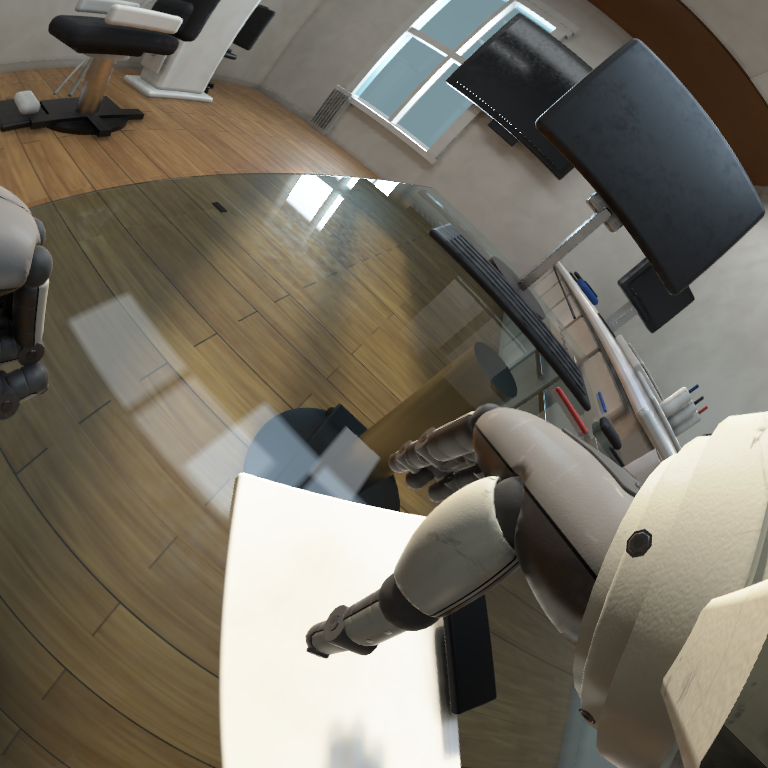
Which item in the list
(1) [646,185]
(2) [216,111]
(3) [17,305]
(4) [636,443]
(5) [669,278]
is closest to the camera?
(3) [17,305]

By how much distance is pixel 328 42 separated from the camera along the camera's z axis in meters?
3.166

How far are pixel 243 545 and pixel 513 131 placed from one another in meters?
4.474

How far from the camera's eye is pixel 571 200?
3406 mm

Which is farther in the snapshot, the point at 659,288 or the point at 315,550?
the point at 659,288

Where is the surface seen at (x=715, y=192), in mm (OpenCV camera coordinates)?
(1029, -594, 590)

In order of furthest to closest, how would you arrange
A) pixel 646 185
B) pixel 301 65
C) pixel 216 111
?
pixel 301 65, pixel 216 111, pixel 646 185

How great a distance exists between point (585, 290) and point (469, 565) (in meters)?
3.617

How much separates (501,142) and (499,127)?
0.263 m

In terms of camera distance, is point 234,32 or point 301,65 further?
point 301,65

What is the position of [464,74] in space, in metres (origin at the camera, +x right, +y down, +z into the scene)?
(0.948, -3.646, 2.825)

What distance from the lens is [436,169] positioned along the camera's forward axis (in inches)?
150.30

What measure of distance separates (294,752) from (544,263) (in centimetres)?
120.9

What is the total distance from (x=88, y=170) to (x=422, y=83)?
13.067ft

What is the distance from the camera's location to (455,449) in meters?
0.130

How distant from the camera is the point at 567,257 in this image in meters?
3.783

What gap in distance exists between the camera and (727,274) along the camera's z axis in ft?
7.197

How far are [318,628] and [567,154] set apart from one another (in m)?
1.160

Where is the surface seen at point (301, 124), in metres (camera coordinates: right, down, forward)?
(-1.125, -3.538, 3.682)

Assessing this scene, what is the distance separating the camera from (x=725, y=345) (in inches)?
73.21

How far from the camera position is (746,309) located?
1.771m

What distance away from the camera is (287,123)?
10.968 ft

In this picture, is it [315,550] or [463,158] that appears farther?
[463,158]
